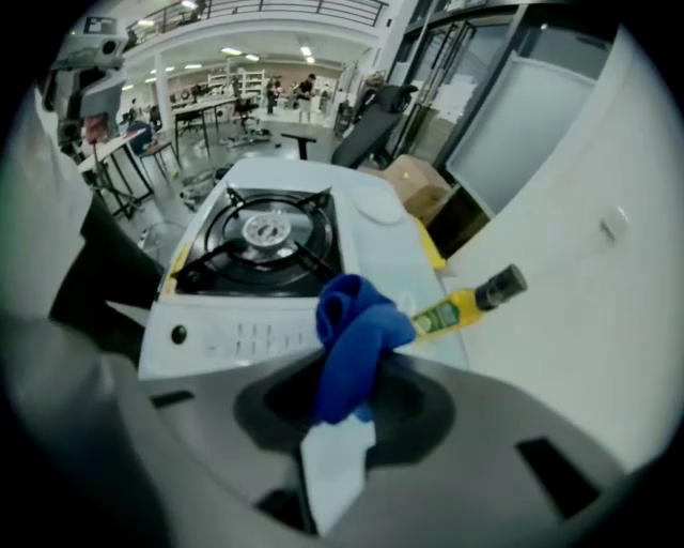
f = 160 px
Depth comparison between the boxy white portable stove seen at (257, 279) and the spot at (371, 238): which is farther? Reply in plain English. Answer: That would be the spot at (371, 238).
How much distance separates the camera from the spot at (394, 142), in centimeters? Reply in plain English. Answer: Depth: 200.6 cm.
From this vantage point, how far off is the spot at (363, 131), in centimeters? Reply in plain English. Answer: 69.9 cm.
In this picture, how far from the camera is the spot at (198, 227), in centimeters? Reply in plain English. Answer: I'd estimate 18.8 cm.
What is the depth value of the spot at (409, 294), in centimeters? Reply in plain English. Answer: I'd say 32.7 cm.
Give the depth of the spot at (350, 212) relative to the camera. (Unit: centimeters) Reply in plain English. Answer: The camera is 42.0 cm from the spot at (350, 212).
